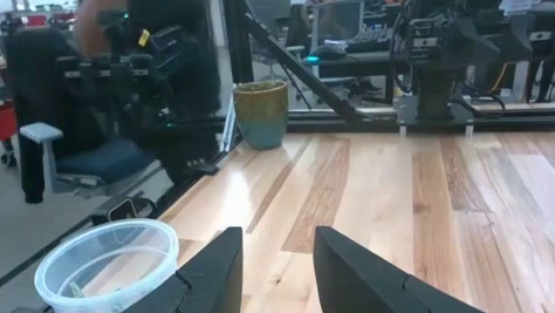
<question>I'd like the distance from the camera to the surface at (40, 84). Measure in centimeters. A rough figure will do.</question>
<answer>162 cm</answer>
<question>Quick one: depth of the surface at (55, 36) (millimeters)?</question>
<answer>1657 mm</answer>
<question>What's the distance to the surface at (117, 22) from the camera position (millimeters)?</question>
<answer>778 mm</answer>
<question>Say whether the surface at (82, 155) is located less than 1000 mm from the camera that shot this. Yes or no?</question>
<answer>no</answer>
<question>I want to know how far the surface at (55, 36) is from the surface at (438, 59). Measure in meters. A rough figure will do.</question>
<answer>1.71 m</answer>
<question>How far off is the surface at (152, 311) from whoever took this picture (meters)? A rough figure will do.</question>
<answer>0.06 m</answer>
